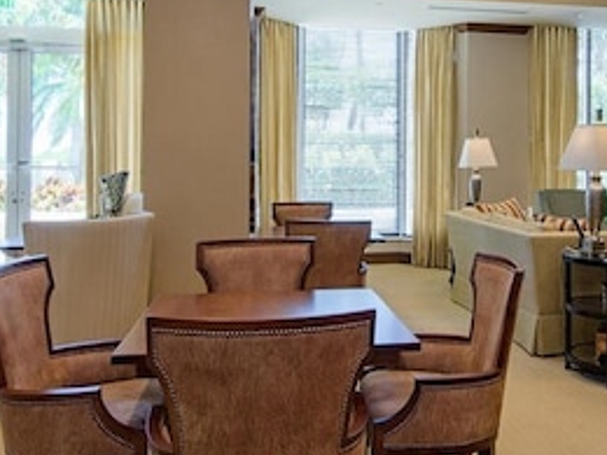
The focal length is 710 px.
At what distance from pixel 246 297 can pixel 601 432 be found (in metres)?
1.93

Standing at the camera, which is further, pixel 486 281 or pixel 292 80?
pixel 292 80

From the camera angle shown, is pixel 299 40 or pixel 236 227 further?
pixel 299 40

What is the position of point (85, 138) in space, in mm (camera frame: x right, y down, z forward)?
(-2168, -933, 7478)

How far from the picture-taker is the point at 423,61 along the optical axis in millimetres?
8335

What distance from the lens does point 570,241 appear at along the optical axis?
463 centimetres

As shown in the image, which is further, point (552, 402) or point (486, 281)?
point (552, 402)

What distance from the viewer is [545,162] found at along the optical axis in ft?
26.8

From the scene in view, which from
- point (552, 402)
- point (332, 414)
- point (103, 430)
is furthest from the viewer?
point (552, 402)

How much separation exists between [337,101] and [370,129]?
534 mm

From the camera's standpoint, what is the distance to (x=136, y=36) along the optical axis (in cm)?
736

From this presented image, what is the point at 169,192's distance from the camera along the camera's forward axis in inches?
165

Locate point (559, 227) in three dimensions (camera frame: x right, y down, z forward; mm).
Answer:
(1836, -4, 4913)

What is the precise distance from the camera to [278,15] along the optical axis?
7.69 m

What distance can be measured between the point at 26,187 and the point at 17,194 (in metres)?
0.11

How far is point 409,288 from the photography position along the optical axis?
712 centimetres

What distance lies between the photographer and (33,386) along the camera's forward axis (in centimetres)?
259

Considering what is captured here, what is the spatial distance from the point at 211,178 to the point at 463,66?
4.93 metres

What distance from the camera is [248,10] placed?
13.4 ft

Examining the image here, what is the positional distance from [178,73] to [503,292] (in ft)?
8.01

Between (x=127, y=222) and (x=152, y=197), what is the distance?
1.15ft

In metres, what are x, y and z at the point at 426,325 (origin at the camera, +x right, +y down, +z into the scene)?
(0.97, 0.74, 5.51)

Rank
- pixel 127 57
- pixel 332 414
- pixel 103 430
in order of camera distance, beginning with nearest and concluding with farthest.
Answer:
pixel 332 414
pixel 103 430
pixel 127 57
